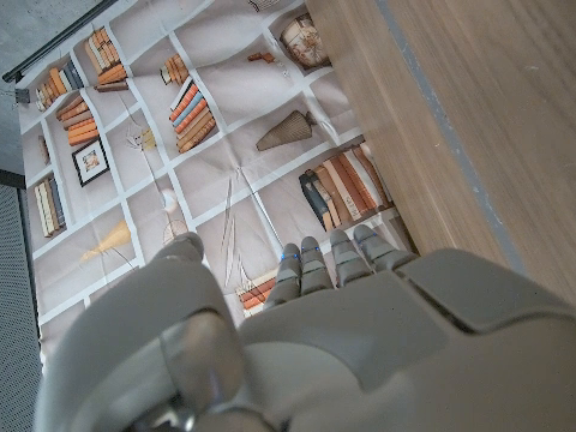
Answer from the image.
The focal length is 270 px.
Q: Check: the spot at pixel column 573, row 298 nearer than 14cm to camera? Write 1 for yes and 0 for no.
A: 0
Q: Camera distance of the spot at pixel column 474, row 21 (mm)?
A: 195mm.
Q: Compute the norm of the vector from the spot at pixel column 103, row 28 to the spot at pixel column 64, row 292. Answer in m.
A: 0.708m.
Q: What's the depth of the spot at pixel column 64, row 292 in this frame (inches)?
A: 24.3in.
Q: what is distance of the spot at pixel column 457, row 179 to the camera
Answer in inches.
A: 11.2in.
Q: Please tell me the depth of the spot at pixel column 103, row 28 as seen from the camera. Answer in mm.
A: 790mm.
